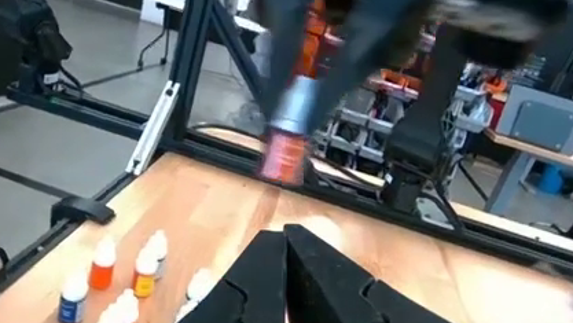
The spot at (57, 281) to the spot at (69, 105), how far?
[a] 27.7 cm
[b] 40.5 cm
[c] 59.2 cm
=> [b]
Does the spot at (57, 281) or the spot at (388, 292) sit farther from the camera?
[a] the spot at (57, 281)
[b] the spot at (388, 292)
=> [a]
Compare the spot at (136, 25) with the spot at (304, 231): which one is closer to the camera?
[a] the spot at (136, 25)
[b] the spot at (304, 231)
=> [b]
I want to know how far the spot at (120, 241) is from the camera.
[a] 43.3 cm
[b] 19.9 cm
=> [a]
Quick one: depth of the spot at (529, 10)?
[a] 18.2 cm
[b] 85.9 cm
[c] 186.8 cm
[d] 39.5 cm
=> [a]
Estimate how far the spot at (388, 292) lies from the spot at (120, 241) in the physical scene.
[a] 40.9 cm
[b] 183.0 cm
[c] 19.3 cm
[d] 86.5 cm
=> [a]
